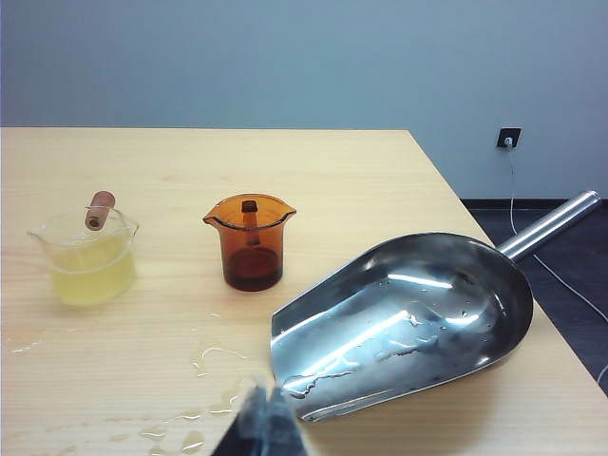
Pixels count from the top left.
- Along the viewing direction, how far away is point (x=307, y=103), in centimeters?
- about 172.2 cm
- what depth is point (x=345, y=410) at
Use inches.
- about 10.1 in
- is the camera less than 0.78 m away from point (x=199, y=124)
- no
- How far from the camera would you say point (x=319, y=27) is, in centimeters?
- about 158.4 cm
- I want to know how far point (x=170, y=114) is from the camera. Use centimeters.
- about 167.8 cm
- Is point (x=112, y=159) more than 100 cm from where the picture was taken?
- no
